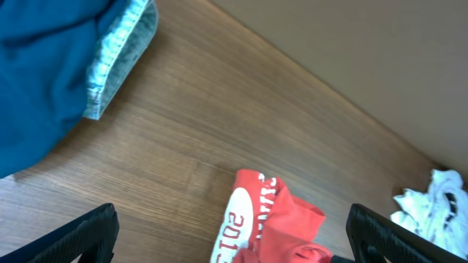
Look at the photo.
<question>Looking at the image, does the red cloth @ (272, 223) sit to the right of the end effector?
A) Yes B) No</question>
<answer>A</answer>
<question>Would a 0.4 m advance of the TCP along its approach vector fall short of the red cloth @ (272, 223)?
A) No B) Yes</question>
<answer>A</answer>
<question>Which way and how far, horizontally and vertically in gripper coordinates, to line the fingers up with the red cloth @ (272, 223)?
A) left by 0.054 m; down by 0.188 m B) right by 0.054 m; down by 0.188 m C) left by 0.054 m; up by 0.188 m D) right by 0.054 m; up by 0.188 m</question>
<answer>B</answer>
